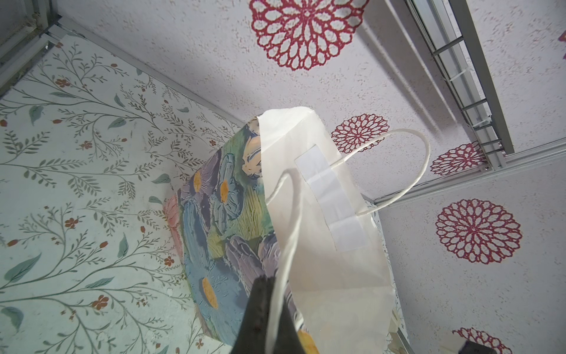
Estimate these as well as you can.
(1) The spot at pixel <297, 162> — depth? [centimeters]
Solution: It's 25.5 centimeters away.
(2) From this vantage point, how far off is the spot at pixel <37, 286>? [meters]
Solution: Looks like 0.232 meters.
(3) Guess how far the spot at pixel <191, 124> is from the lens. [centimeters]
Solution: Maybe 44.8 centimeters.
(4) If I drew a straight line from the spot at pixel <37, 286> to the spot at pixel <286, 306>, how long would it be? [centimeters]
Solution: approx 32.9 centimeters
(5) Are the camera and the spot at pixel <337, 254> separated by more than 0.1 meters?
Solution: Yes.
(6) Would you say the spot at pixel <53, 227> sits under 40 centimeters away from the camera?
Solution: Yes.
